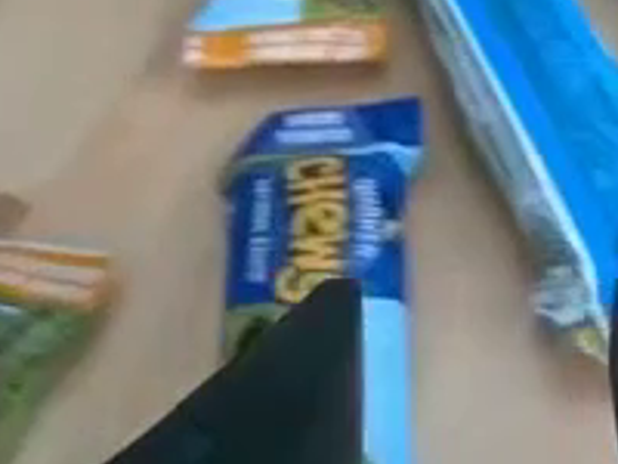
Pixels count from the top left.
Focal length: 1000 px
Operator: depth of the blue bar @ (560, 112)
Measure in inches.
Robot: 6.9 inches
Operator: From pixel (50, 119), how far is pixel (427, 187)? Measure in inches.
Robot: 3.3 inches
